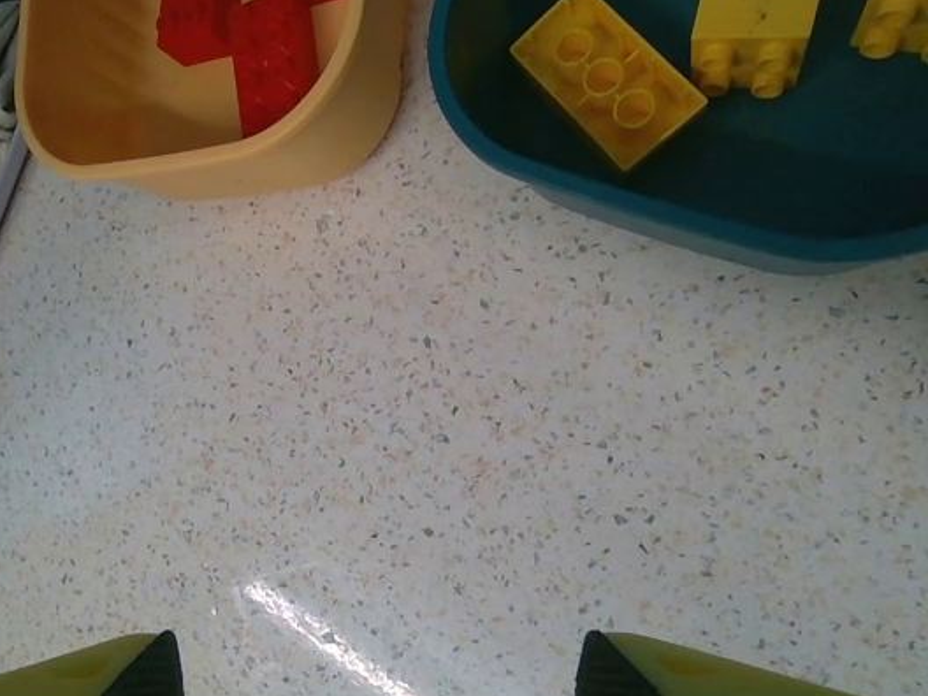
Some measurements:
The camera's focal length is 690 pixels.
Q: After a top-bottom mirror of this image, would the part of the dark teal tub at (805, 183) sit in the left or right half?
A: right
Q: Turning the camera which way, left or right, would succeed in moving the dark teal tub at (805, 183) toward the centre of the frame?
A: right
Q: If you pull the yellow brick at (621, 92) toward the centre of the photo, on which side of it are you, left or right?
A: left
